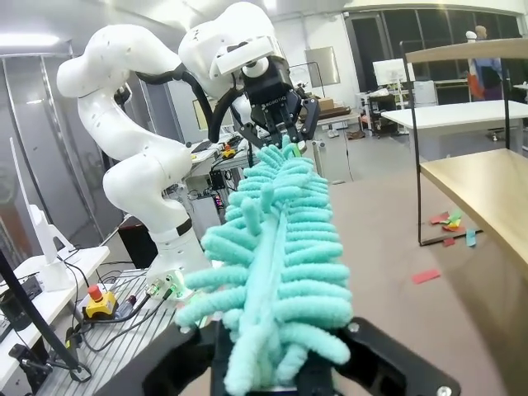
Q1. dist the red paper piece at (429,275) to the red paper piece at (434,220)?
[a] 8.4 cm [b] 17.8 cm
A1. b

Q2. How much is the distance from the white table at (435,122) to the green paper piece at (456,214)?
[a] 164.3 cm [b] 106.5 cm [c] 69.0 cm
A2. b

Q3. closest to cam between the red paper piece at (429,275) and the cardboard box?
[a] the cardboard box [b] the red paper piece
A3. b

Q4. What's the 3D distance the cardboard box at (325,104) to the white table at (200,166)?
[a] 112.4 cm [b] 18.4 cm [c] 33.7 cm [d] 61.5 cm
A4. a

